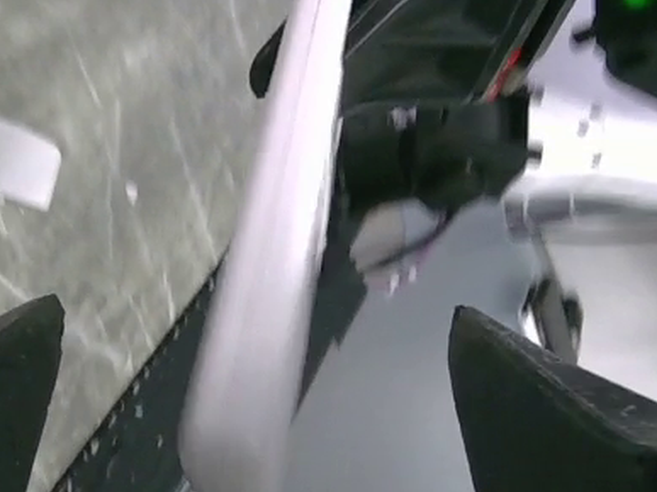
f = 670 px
**Question:** Is the surface at 320,175 further away from the camera than the surface at 241,414? Write 1 for yes and 0 for no.
**Answer:** 1

**Question:** Tell me: the surface at 584,435 or the surface at 16,99, which is nearer the camera? Reply in plain English.
**Answer:** The nearer one is the surface at 584,435.

**Question:** From where this photo was taken, how far away is the surface at 85,357 in cm? Reply in plain English.
**Answer:** Roughly 33.5cm from the viewpoint.

